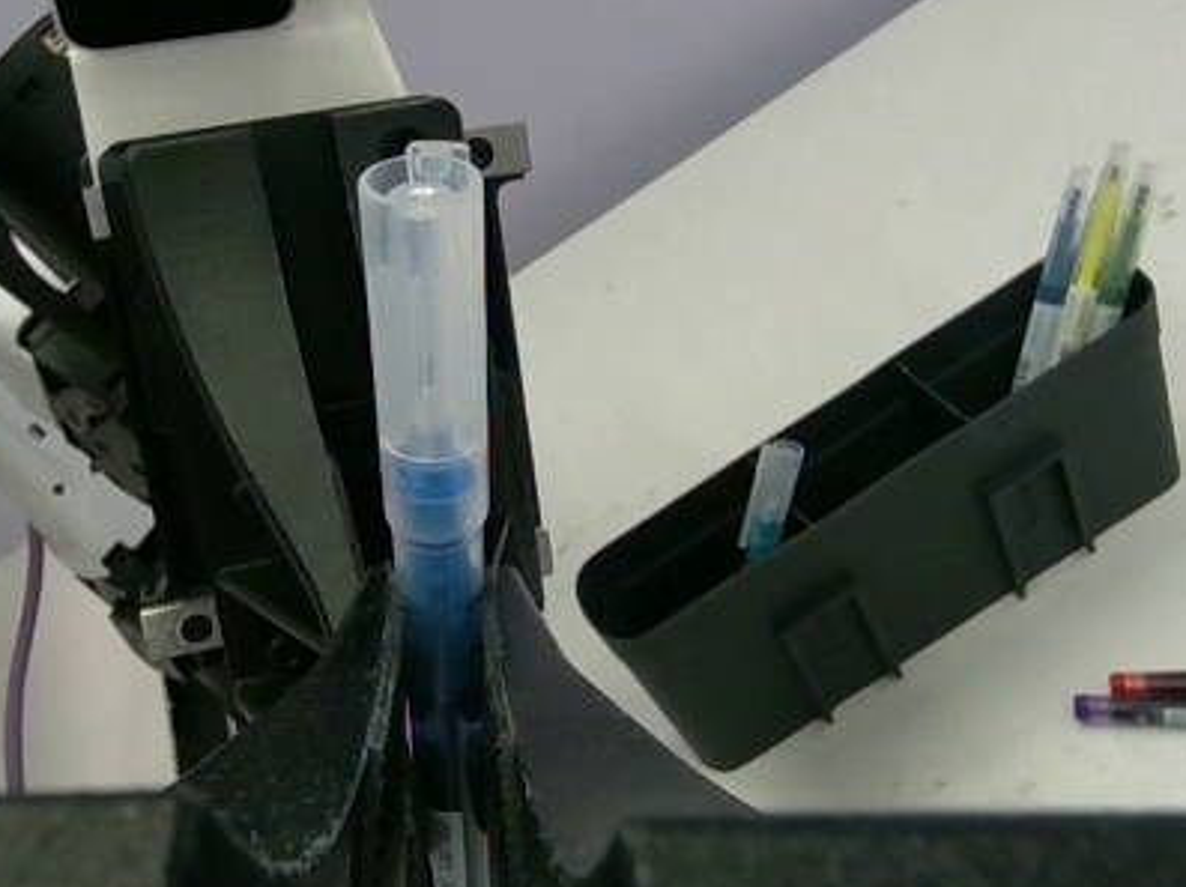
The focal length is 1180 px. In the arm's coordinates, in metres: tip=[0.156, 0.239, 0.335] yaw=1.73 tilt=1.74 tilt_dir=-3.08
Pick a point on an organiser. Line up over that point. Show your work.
Organiser: pixel (918, 551)
Spot straight below the gripper: below the picture
Error right in the picture ≈ 0.051 m
Error up in the picture ≈ 0.206 m
Picture right, in the arm's axes = (cos(yaw), sin(yaw)) = (cos(1.73), sin(1.73)) = (-0.159, 0.987)
Picture up, in the arm's axes = (-sin(yaw), cos(yaw)) = (-0.987, -0.159)
Move = error right × picture right + error up × picture up = 0.051 × (-0.159, 0.987) + 0.206 × (-0.987, -0.159) = (-0.211, 0.018) m
New position = tip + move = (0.156, 0.239) + (-0.211, 0.018) = (-0.055, 0.257) m
Length of the move = √((-0.211)² + 0.018²) = 0.212 m
Lined up already (within 0.02 m)? 0.212 ≥ 0.02, so no
